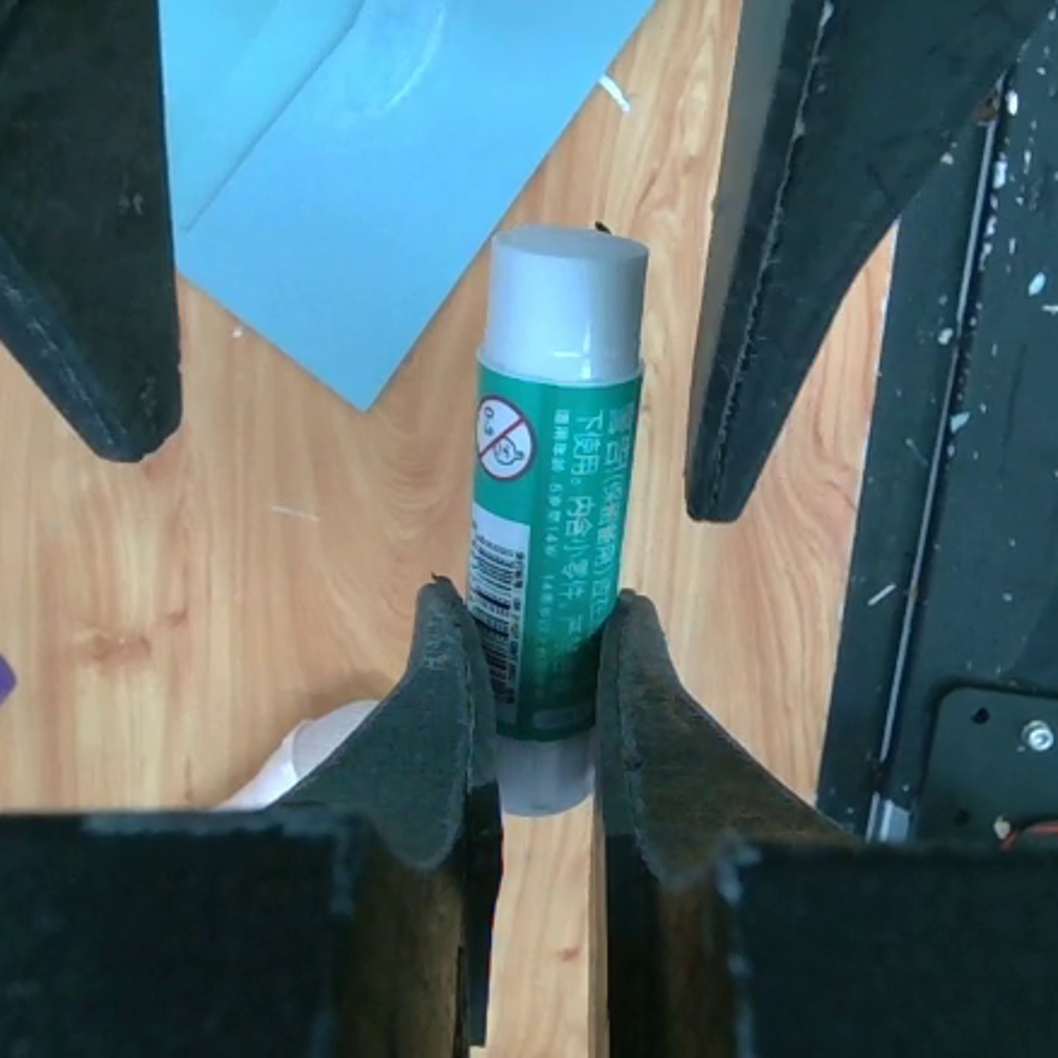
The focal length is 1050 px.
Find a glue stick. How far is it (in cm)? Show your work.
Location: (562, 357)
Opposite edges: (473, 516), (622, 526)
Size in the image = √((622 - 473)² + (526 - 516)²) = 149 px
Actual size ≈ 1.7 cm
Depth = focal length · actual size / size in the image = 1050 · 1.7 / 149 = 12.0 cm
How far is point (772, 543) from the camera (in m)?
0.386
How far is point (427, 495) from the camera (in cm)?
39.7
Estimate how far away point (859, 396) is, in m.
0.374
